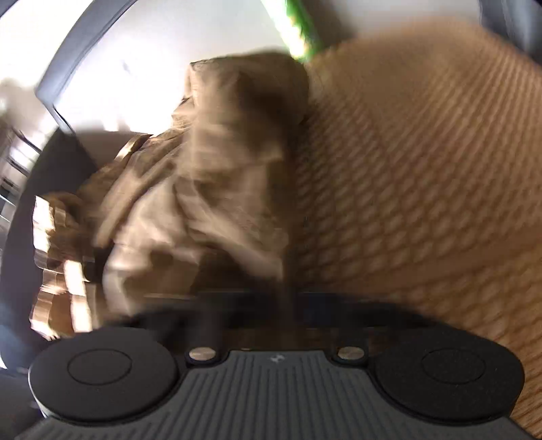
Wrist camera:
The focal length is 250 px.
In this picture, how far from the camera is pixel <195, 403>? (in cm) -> 3.9 centimeters.
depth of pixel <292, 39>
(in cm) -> 38.7 centimeters.
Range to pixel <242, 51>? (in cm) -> 45.2 centimeters.
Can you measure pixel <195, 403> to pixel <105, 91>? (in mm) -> 766 millimeters.
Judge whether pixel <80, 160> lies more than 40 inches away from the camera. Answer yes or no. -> No.
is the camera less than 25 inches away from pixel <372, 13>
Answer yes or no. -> Yes.
